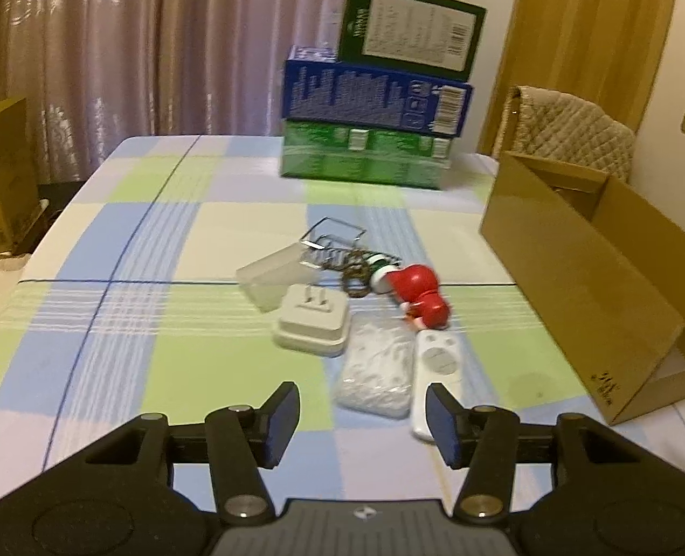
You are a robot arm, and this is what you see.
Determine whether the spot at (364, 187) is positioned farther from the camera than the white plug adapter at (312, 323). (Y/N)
Y.

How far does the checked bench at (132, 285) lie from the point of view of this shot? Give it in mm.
382mm.

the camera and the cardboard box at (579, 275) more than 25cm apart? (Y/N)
Y.

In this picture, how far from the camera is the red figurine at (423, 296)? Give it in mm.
378mm.

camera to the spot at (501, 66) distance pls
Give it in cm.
73.2cm.

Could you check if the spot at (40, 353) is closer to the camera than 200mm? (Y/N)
N.

